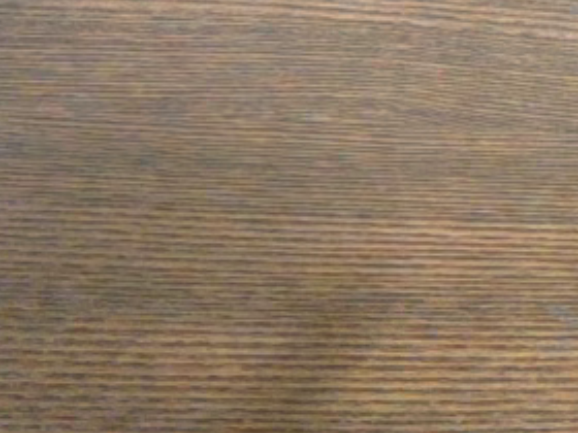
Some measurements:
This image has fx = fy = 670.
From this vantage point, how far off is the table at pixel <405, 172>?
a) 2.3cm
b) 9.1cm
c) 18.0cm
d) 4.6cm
c) 18.0cm
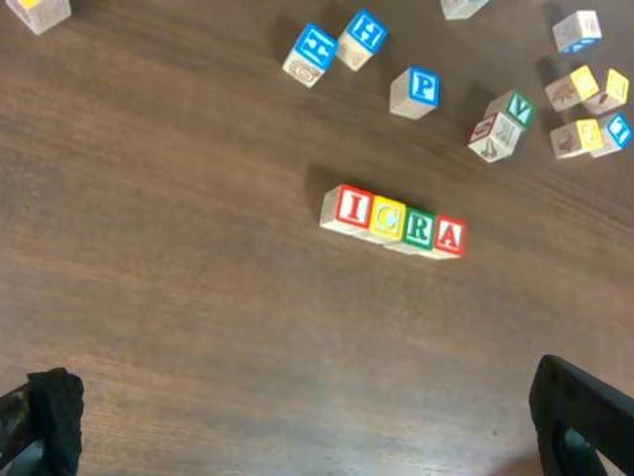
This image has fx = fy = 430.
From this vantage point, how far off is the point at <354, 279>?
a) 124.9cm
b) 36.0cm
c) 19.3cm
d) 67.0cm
b) 36.0cm
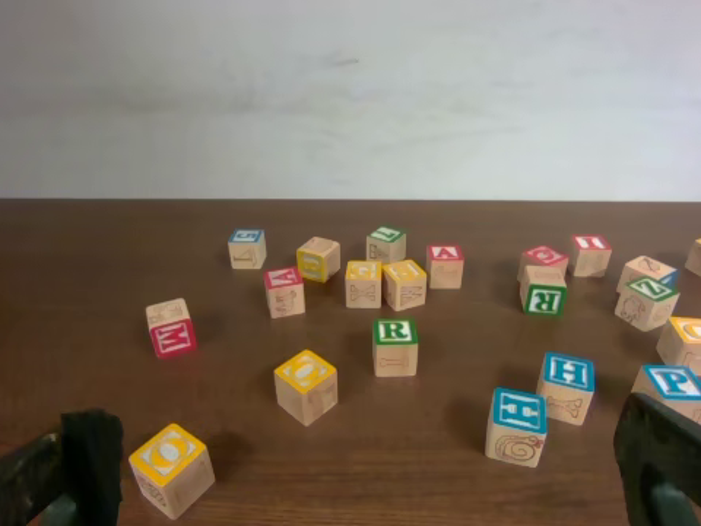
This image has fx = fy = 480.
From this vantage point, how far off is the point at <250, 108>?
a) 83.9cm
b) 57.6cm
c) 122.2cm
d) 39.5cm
b) 57.6cm
